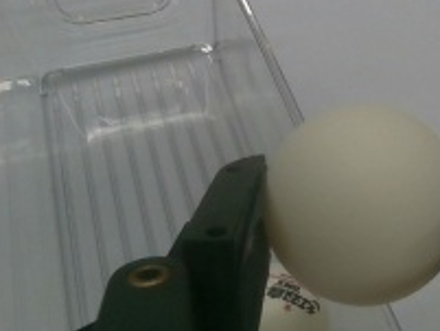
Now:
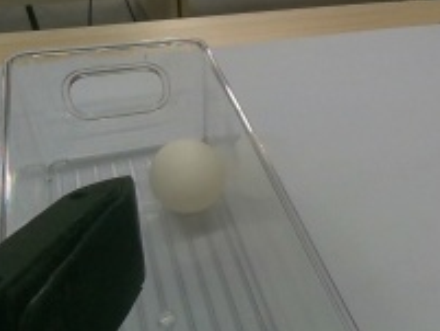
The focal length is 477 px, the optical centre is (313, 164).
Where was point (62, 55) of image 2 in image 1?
out of view
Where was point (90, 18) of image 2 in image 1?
out of view
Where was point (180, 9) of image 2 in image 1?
out of view
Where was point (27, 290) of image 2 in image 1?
on the gripper
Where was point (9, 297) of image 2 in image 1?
on the gripper
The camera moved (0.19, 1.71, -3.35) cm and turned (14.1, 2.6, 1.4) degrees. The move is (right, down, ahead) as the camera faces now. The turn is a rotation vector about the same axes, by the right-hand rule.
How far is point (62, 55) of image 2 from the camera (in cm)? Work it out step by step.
Match in image 1: out of view, so can't triangulate
Depth by eye ~ 24.2 cm
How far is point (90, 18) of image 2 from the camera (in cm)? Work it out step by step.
Match in image 1: out of view, so can't triangulate
Depth by eye ~ 139.1 cm
